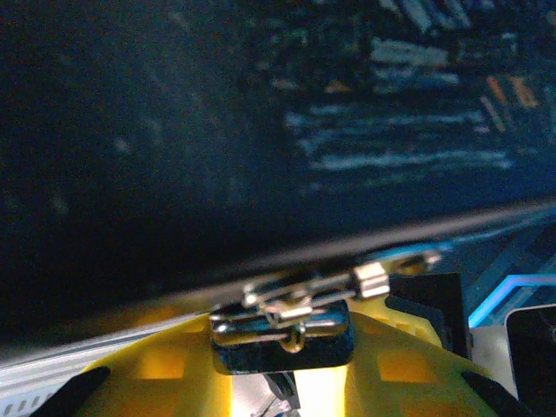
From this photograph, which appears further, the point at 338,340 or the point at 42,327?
the point at 338,340

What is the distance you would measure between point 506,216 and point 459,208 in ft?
0.035

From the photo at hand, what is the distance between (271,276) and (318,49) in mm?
37

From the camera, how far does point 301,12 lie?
2.03 inches

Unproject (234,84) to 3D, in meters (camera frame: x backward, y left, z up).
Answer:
(-0.050, 0.006, 0.018)

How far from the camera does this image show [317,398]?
0.124m

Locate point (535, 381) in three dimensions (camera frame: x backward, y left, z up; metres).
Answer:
(-0.135, -0.104, -0.070)

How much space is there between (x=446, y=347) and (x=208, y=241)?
157 millimetres

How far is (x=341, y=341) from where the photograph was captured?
0.247 ft

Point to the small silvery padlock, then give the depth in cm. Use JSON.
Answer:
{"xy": [283, 334], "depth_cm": 7.5}

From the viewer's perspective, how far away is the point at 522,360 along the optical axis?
0.142m

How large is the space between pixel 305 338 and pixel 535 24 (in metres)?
0.076

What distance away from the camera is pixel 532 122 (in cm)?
6.2

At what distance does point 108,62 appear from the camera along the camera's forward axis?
4.6 cm

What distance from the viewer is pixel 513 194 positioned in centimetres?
6.1

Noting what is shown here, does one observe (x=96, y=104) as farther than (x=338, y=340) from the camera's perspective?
No

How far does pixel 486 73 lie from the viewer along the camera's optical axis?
59mm
